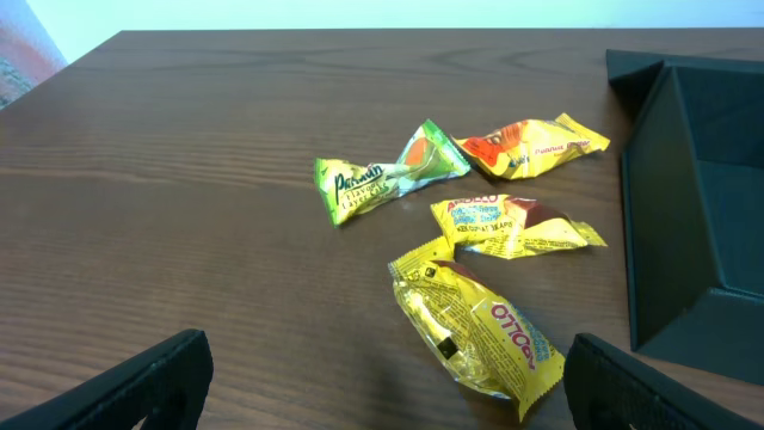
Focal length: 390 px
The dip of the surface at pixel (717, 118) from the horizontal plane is 88 degrees.
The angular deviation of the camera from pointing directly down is 44 degrees.
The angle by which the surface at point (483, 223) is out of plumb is 64 degrees.
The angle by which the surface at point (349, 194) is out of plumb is 46 degrees.
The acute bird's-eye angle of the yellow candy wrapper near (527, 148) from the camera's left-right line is 14 degrees.
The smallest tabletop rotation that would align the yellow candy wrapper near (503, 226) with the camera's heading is 79 degrees.
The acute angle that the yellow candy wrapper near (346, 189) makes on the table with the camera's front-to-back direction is 68 degrees.
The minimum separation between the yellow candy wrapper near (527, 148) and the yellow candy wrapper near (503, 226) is 0.039 m.
